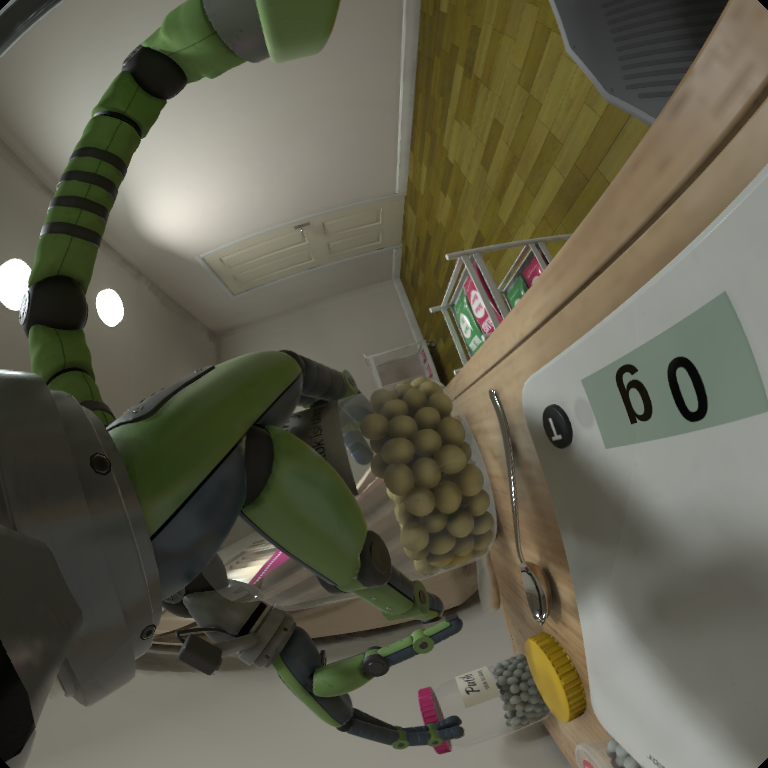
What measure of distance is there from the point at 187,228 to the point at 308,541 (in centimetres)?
292.8

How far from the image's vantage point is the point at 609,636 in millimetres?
86

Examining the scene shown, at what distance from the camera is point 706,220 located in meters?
0.041

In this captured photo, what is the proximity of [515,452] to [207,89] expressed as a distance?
2274mm

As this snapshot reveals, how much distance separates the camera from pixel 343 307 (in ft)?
13.372

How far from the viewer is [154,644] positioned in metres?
0.650

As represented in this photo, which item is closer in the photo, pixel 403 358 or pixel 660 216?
pixel 660 216

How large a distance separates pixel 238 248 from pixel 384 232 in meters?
1.498

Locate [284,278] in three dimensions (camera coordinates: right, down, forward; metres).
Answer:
(-1.109, -1.176, 3.357)

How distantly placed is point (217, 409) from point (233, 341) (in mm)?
4422

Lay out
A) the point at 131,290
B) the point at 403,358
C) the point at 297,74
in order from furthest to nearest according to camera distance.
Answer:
the point at 403,358, the point at 131,290, the point at 297,74

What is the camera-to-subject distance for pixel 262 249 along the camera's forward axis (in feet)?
9.150

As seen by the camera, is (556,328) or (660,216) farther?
(556,328)

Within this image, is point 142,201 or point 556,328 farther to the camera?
point 142,201

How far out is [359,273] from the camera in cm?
379.2

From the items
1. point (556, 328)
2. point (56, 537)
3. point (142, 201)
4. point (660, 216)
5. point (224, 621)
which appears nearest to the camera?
point (56, 537)

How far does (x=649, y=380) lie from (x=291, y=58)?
0.554m

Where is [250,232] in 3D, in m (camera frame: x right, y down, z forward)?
(-1.192, -1.352, 2.499)

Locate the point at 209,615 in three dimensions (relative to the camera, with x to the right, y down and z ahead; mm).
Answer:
(-134, 177, 177)

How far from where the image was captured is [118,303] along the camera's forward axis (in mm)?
1829

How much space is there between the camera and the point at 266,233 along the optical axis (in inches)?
102.17

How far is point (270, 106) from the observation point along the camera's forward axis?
1.415 m

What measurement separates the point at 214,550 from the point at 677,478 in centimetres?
11.1
